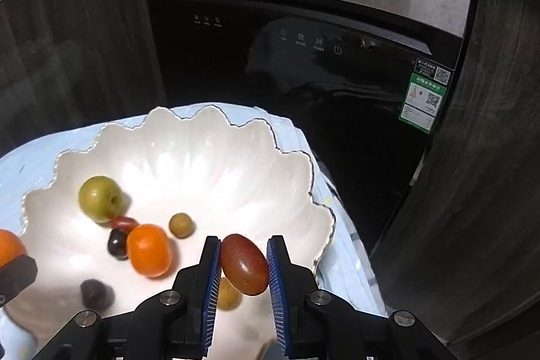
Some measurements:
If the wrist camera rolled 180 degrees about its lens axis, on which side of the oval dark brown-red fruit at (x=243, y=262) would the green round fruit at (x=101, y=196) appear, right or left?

right

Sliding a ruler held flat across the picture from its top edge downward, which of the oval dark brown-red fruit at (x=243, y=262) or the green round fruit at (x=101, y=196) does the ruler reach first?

the green round fruit

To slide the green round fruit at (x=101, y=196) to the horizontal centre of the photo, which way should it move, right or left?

right

